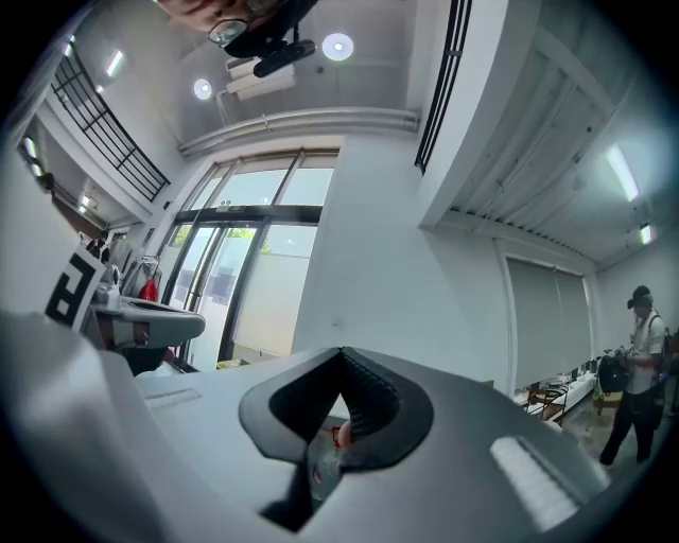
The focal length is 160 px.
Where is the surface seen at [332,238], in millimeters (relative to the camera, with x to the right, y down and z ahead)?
(-110, -347, 1761)

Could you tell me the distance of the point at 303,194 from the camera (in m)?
2.554

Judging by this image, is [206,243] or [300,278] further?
[206,243]

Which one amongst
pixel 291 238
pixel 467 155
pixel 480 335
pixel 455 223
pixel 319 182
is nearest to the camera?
pixel 467 155

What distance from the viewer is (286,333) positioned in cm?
171.8

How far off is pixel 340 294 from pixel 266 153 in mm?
3916

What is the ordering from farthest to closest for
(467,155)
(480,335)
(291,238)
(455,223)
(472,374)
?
(291,238), (455,223), (480,335), (472,374), (467,155)

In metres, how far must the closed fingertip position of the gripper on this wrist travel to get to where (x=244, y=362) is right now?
1.446

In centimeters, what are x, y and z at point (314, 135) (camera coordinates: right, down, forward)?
(-58.0, -278.9, 273.1)

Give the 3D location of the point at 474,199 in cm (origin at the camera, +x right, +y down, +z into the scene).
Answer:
(152.6, -80.0, 145.0)

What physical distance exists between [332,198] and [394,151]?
1611 millimetres

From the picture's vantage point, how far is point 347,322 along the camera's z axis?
141.9 cm

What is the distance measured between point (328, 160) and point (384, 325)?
323.2 centimetres

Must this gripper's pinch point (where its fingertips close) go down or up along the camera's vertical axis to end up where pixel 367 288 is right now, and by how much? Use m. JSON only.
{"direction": "down", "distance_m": 0.139}

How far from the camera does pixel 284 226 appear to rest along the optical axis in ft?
7.638

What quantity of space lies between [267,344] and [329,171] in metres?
3.026

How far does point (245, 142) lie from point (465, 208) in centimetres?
473.0

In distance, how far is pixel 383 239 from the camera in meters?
1.716

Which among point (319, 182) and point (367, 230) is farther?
point (319, 182)

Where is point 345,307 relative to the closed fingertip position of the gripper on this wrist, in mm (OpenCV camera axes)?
(34, 303, 1368)

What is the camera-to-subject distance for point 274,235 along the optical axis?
7.461 feet

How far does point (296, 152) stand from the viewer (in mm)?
3065

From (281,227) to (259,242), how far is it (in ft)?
1.329

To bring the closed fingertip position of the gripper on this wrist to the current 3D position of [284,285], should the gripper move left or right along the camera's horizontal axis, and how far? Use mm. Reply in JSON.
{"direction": "left", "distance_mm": 719}

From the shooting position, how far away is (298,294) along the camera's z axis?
1.880m

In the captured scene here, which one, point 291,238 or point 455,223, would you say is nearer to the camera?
point 455,223

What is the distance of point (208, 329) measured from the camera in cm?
177.8
